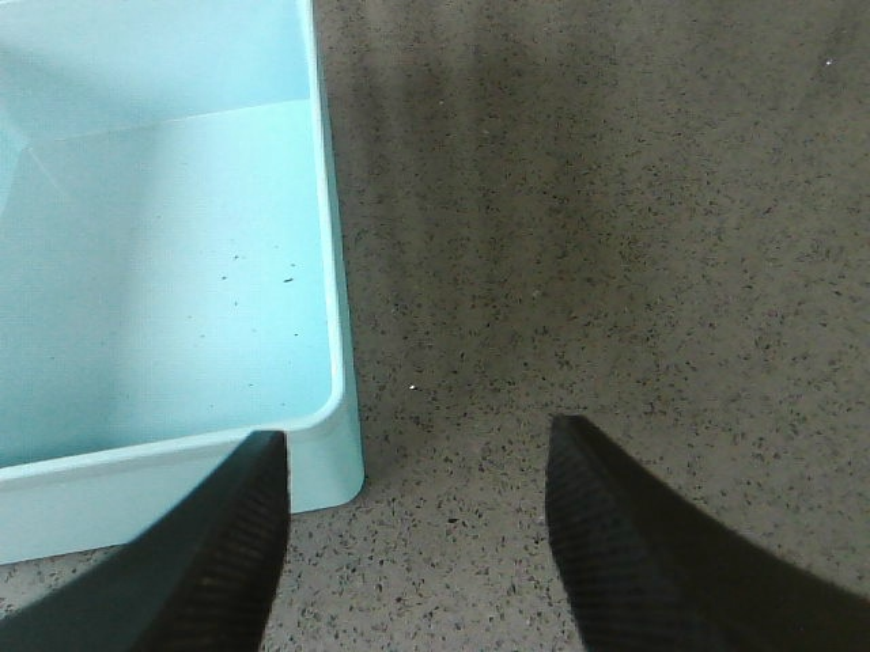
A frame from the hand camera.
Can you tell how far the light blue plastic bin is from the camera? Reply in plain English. 0.396 m.
